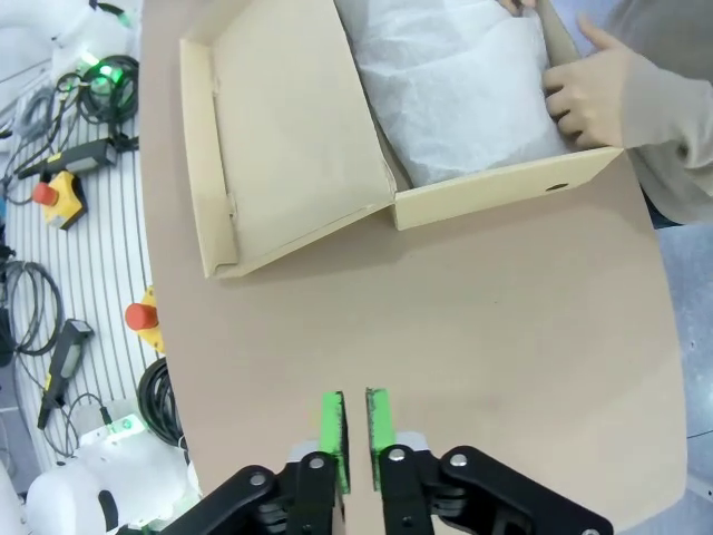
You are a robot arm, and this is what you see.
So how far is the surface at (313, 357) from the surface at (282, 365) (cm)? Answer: 3.6
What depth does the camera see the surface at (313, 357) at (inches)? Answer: 16.5
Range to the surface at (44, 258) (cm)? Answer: 63.9
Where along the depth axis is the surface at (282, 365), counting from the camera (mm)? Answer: 422
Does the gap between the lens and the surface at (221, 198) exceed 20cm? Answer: Yes.
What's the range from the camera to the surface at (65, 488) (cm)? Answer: 34.2
